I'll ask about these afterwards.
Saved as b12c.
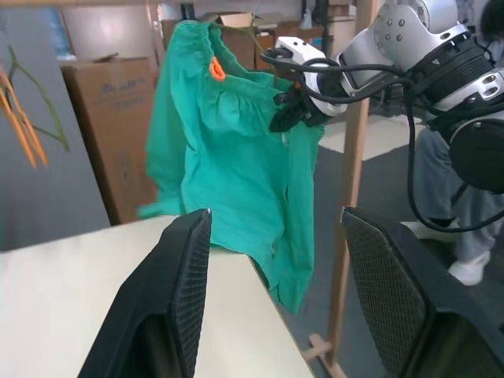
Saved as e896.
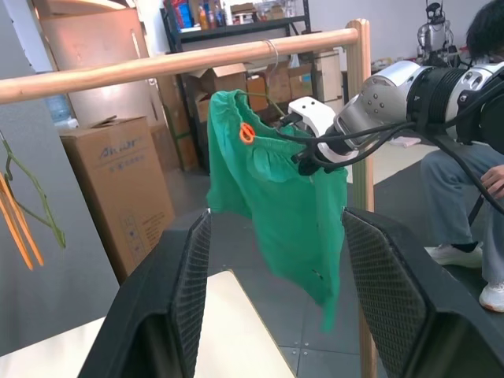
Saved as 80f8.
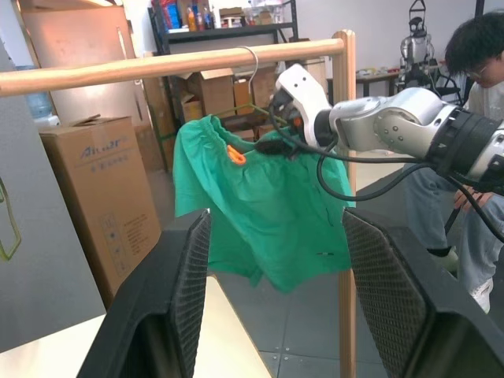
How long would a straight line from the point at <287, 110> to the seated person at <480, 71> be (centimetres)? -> Around 96.1 centimeters.
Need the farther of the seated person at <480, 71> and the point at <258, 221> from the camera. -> The seated person at <480, 71> is farther.
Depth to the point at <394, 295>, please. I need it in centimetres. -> Depth: 7.1 centimeters.
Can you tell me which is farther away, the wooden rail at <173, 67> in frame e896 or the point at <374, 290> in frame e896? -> It's the wooden rail at <173, 67> in frame e896.
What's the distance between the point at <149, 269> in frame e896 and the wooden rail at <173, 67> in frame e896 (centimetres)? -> roughly 41.0 centimeters
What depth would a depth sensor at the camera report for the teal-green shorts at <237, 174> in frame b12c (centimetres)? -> About 50.0 centimeters from the camera.
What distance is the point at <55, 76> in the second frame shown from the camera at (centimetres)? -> Roughly 37.5 centimeters from the viewpoint.
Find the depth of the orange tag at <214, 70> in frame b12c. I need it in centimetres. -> I'd say 43.6 centimeters.
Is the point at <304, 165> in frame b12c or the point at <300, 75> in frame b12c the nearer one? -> The closer one is the point at <300, 75> in frame b12c.
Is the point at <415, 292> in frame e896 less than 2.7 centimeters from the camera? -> No
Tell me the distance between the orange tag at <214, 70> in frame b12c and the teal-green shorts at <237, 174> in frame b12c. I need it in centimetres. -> Best guess: 16.0 centimeters.
